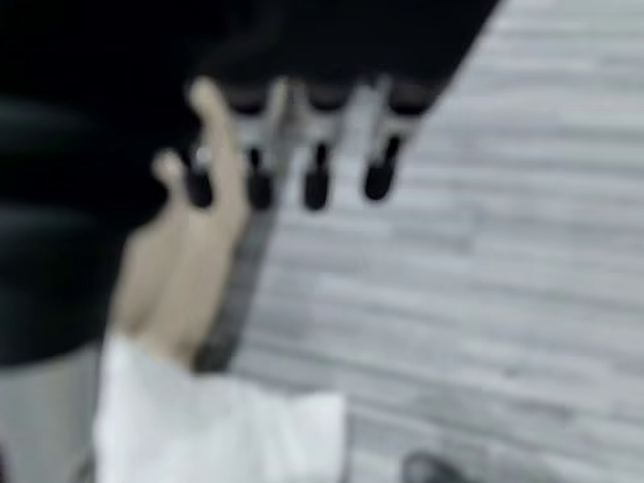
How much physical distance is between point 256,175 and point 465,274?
0.593m

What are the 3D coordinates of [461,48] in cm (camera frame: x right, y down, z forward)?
(3.0, -4.2, 9.6)

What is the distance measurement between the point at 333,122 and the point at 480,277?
590 millimetres

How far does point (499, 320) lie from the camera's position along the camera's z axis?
2.149ft

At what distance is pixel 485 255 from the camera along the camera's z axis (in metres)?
0.703

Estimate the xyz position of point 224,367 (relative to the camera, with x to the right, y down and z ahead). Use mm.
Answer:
(-177, 228, 721)

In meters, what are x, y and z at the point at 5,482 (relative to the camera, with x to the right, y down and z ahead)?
(-0.067, 0.051, 0.080)

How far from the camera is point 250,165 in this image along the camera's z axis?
0.551 feet

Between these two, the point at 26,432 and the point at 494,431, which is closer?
the point at 26,432

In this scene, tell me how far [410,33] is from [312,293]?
0.666 meters

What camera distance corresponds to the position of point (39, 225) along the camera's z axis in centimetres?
6.3

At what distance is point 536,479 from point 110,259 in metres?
0.674

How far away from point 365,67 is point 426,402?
618mm

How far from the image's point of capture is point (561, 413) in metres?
0.589

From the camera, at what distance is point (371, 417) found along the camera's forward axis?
630mm

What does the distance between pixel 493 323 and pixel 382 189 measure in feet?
1.878

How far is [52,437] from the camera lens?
0.079 metres

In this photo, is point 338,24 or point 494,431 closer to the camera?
point 338,24

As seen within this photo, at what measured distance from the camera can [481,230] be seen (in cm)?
72.3

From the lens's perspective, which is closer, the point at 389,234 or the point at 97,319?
the point at 97,319

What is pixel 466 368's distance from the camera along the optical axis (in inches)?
24.97
